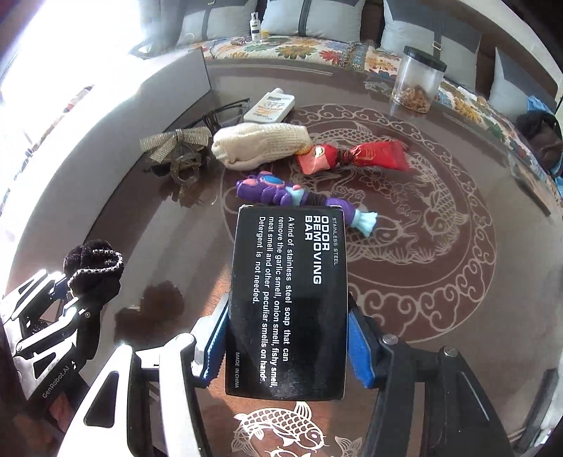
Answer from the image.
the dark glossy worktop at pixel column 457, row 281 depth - 16.9 cm
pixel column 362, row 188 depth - 21.6 cm
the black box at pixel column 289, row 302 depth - 9.5 cm
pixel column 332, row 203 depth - 17.8 cm
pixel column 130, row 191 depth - 22.8 cm
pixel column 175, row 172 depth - 20.4 cm
